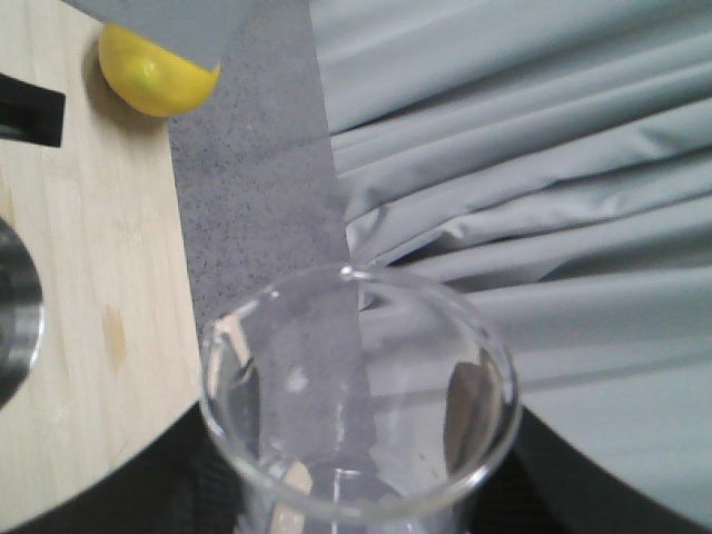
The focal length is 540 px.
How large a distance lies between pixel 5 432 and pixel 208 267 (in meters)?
0.19

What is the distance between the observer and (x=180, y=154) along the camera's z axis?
1.334 ft

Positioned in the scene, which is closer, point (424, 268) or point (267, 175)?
point (267, 175)

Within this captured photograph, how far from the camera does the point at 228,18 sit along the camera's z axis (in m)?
0.12

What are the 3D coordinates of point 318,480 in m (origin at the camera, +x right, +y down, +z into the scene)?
(-0.010, 0.054, 0.132)

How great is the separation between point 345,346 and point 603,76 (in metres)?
0.56

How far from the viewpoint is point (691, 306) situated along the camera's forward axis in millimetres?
551

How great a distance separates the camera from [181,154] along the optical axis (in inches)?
16.06

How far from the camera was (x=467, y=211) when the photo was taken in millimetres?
613

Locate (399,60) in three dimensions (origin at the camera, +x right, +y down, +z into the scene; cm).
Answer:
(5.0, -23.9, 67.4)

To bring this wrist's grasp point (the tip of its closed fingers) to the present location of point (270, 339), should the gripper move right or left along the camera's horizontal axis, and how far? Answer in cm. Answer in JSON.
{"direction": "left", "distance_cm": 1.8}

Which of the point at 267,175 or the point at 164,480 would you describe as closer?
the point at 164,480

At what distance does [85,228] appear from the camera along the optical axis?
0.953ft

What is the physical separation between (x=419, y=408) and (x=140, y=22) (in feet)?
0.35

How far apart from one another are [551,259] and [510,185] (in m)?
0.09

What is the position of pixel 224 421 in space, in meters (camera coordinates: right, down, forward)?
(-0.022, 0.027, 0.088)

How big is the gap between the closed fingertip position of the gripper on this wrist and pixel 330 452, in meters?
0.03

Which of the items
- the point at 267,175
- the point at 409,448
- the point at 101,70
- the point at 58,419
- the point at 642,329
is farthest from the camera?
the point at 642,329

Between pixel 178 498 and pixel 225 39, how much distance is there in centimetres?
9.5

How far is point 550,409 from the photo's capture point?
620 millimetres

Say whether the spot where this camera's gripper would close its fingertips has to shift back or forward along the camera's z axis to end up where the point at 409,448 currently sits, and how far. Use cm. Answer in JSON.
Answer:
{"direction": "forward", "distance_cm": 1.8}

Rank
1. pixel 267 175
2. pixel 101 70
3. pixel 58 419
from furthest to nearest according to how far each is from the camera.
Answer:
pixel 267 175 → pixel 101 70 → pixel 58 419

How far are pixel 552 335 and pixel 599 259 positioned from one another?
0.318 ft

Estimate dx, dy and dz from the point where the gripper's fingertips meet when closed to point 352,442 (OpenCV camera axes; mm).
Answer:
(-3, 16, 23)

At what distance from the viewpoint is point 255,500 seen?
0.240 feet

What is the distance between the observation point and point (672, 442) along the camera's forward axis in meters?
0.56
